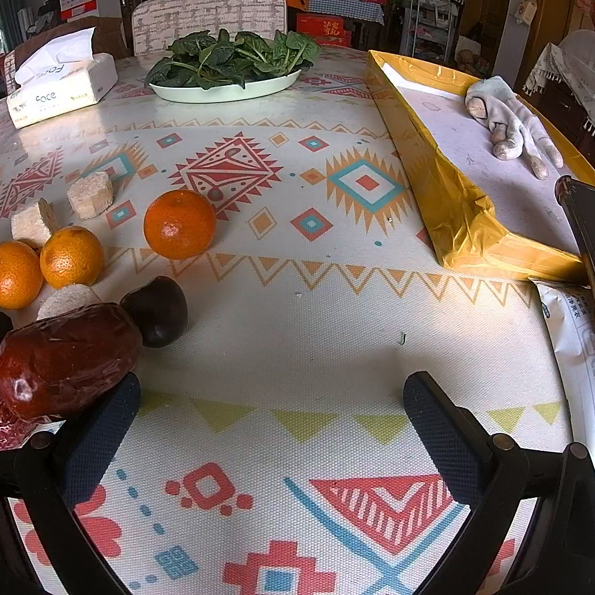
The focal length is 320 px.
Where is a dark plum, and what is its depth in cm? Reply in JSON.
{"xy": [157, 310], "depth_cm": 11.0}
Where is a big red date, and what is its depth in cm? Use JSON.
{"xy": [66, 359], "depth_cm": 7.2}
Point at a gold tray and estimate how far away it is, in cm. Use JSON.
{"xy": [462, 205], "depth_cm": 12.5}
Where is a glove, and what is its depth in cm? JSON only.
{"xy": [508, 126], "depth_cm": 23.1}
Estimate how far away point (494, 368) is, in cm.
11.5
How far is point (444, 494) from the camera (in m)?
0.086
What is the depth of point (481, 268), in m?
0.139
